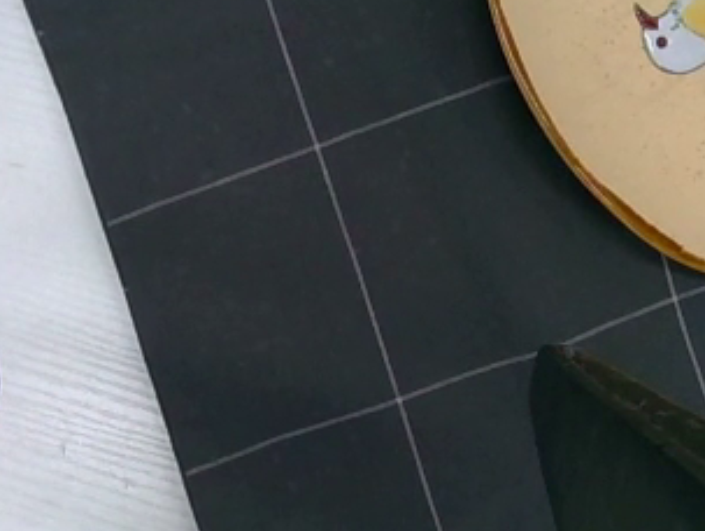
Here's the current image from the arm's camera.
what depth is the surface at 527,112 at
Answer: The surface at 527,112 sits about 29.7 centimetres away.
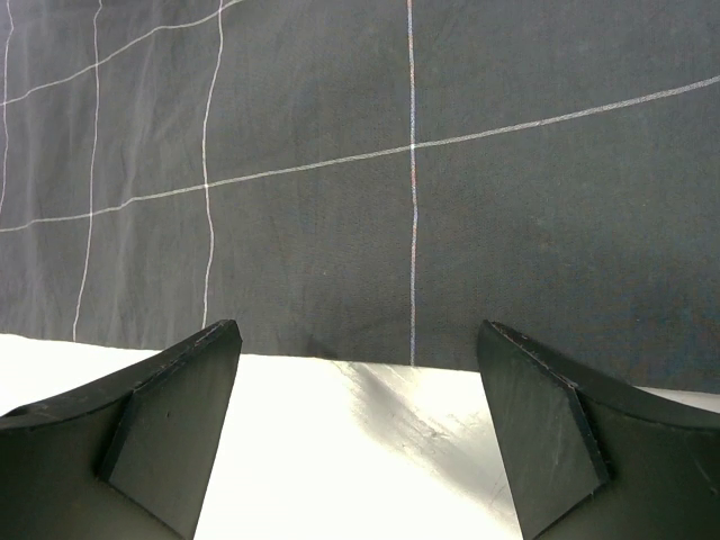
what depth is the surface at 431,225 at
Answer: The surface at 431,225 sits about 16.1 centimetres away.
